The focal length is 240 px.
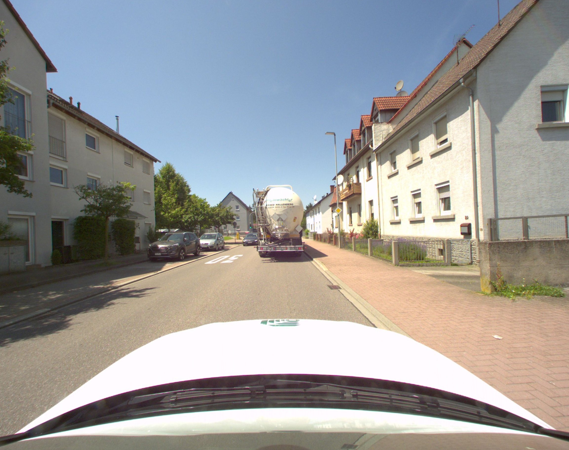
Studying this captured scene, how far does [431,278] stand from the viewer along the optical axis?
22.4 feet

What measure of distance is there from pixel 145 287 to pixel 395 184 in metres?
14.3

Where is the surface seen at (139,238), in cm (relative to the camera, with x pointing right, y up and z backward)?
(-1087, -101, -1754)

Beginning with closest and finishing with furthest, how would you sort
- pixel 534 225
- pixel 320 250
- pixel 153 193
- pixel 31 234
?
pixel 534 225
pixel 31 234
pixel 320 250
pixel 153 193

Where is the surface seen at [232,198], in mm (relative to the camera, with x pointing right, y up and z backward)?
(-14894, 7487, -67919)

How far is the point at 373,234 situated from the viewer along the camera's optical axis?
17.6 m

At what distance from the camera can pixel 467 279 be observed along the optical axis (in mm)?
6768

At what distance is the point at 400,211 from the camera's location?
1452 centimetres

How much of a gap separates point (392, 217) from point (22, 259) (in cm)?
1871

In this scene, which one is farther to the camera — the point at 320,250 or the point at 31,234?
the point at 320,250

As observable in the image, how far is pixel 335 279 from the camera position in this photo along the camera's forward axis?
732 cm

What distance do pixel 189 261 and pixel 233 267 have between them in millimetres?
4214

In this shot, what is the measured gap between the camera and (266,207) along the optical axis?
11.8 metres

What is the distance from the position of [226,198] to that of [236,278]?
6257 centimetres

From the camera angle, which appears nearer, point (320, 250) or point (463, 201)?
point (463, 201)

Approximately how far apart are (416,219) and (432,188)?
6.03ft

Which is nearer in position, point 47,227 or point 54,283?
point 54,283

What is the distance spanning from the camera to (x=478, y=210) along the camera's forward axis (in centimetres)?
884

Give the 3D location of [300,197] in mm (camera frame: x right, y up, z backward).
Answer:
(802, 1365, -12341)

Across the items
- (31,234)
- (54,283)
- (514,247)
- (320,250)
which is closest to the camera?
(514,247)

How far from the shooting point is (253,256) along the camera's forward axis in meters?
15.0

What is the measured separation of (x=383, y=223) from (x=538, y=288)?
12.3 m

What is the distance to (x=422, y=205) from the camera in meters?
12.3
